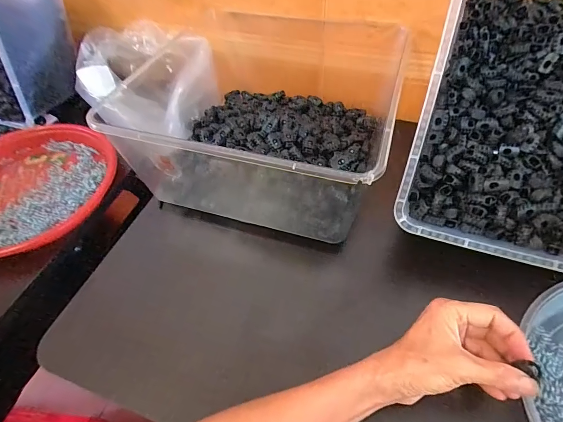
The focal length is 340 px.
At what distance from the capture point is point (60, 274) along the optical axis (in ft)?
1.49

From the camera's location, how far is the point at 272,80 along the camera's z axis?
0.58 metres

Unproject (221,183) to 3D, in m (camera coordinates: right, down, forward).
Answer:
(-0.075, -0.034, 0.426)

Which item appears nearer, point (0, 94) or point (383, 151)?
point (383, 151)

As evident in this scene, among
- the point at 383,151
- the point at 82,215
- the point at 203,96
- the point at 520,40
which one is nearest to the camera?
the point at 383,151

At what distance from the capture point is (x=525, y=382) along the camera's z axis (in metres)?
0.26

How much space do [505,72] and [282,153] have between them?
263 millimetres

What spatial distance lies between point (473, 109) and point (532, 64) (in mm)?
85

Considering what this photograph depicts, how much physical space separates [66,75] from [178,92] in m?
0.32

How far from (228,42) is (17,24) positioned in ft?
1.08

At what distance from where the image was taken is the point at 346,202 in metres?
0.40

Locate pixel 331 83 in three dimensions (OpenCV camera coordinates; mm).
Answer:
(80, -205, 548)

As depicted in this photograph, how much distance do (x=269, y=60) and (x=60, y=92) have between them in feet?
1.32

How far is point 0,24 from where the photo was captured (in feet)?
1.65

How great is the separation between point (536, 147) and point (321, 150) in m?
0.22

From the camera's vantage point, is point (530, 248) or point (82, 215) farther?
point (82, 215)

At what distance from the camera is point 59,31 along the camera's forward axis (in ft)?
2.02

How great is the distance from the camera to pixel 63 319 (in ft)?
1.23

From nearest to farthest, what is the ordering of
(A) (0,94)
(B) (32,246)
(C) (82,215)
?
(B) (32,246)
(C) (82,215)
(A) (0,94)

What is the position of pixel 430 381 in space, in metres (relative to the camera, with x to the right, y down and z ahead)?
(0.114, 0.131, 0.262)

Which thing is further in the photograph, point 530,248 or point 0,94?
point 0,94

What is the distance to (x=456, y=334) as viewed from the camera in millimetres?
280

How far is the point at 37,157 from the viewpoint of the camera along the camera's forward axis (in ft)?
1.81
